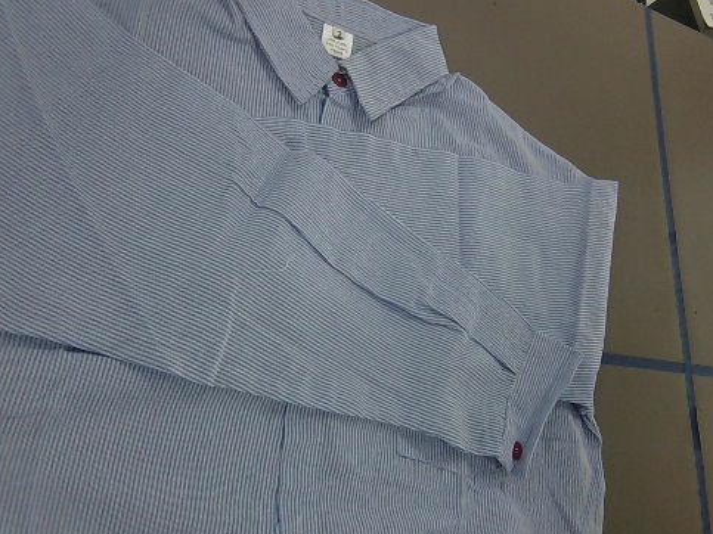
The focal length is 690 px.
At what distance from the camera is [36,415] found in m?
0.36

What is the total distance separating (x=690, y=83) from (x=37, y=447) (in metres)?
0.74

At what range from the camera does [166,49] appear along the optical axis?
18.36 inches

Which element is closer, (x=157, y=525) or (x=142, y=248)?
(x=157, y=525)

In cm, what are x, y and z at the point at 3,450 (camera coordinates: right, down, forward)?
(-18.3, 9.5, 35.5)

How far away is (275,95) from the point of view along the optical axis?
49.7cm

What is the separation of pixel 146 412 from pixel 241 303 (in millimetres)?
87

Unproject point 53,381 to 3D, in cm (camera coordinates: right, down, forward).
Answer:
(-16.4, 6.2, 37.2)

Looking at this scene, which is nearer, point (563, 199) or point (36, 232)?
point (36, 232)

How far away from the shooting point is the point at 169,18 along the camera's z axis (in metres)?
0.47

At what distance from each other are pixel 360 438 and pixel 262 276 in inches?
4.96

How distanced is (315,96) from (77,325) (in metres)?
0.24

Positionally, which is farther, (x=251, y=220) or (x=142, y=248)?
(x=251, y=220)

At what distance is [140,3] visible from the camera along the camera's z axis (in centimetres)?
46.5

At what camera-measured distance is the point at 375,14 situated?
22.29 inches

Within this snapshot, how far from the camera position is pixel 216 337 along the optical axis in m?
0.42

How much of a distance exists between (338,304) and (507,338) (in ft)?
0.47

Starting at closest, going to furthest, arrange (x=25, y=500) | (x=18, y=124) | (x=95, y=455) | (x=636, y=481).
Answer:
1. (x=25, y=500)
2. (x=95, y=455)
3. (x=18, y=124)
4. (x=636, y=481)

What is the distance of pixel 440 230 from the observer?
53.2cm

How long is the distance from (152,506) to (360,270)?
205mm

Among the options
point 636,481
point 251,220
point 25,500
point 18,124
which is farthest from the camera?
point 636,481

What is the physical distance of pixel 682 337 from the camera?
0.65m

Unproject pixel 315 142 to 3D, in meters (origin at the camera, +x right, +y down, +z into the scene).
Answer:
(-0.030, -0.090, 0.499)
